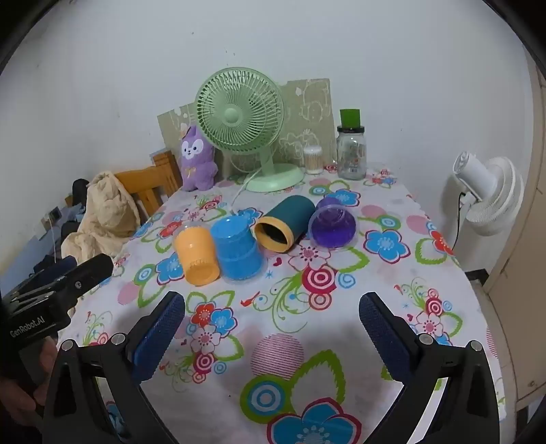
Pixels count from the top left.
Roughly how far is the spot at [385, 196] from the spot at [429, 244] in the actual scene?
17.7 cm.
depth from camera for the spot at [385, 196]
42.7 cm.
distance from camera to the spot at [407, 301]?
21.7 cm.
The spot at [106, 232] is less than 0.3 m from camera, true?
No.
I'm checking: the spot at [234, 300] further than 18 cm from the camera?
Yes.
